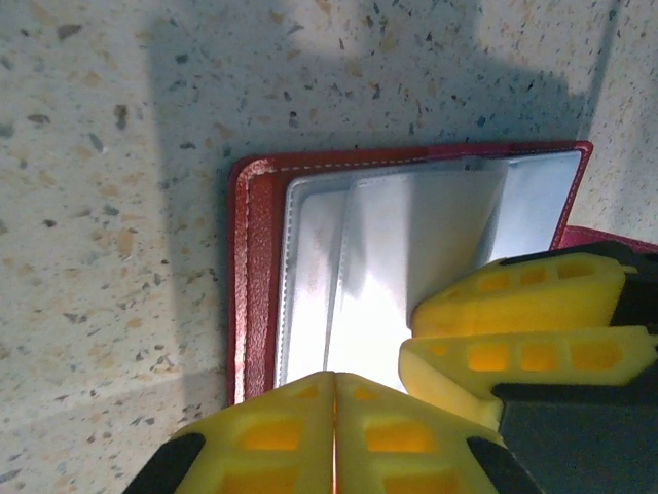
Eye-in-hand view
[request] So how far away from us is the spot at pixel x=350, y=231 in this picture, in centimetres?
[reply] 10.9 centimetres
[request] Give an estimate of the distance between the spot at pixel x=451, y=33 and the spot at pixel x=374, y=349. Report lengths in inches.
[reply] 3.9 inches
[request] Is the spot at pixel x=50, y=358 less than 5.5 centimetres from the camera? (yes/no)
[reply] No
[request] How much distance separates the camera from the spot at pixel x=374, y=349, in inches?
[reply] 5.4 inches
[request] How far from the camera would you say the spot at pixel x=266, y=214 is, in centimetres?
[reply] 9.3 centimetres
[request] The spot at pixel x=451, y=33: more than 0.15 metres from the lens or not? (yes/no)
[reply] No
